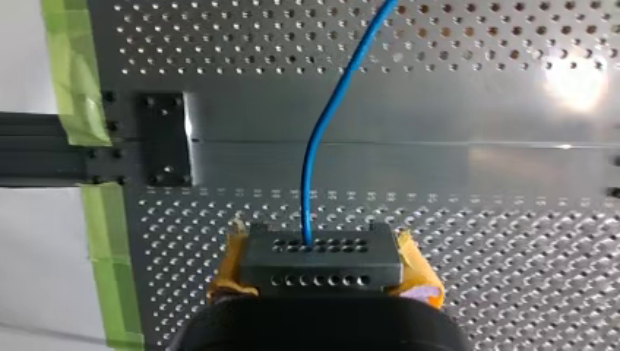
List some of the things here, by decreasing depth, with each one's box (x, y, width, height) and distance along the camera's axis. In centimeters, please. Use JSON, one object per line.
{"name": "green tape strip", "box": [82, 183, 61, 167], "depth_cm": 49.5}
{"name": "black metal bracket", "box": [83, 140, 62, 46], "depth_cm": 47.7}
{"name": "black metal bracket", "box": [136, 94, 56, 93], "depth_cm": 45.1}
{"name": "green tape strip", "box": [42, 0, 69, 146], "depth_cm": 44.2}

